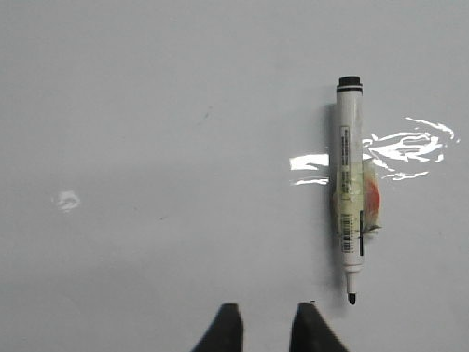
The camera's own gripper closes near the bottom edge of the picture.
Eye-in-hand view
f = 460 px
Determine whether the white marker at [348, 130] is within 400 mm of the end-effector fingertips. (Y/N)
Y

